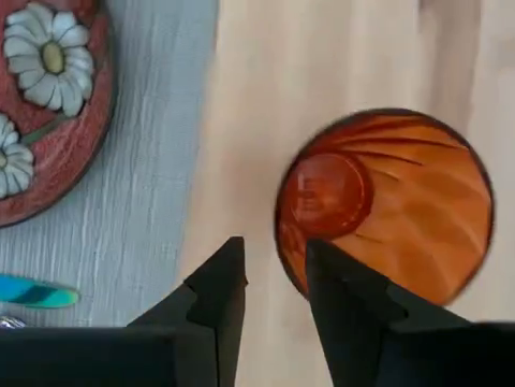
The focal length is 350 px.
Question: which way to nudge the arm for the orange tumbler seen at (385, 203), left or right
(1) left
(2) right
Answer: 2

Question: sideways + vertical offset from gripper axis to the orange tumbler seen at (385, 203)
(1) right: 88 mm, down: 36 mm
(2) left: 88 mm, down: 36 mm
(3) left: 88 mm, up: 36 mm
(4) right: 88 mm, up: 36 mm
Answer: 1

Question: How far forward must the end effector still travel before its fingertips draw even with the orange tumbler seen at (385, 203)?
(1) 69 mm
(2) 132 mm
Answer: 2

